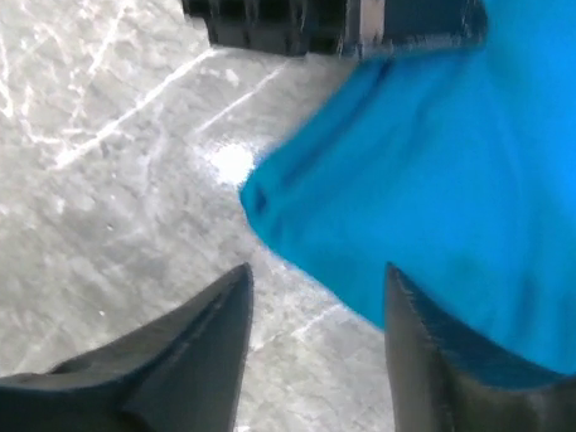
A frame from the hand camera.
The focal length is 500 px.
Seen from the camera, the spot at pixel 498,27 lies at a depth of 17 centimeters.
The straight-line distance between the spot at pixel 455,4 and the spot at pixel 372,261 is 10 centimeters.
The spot at pixel 560,318 has a depth from the camera of 17 centimeters.
The spot at pixel 111,173 lies at a distance from the spot at pixel 107,354 of about 19 centimeters.
In camera coordinates, the spot at pixel 111,173 has a depth of 26 centimeters.
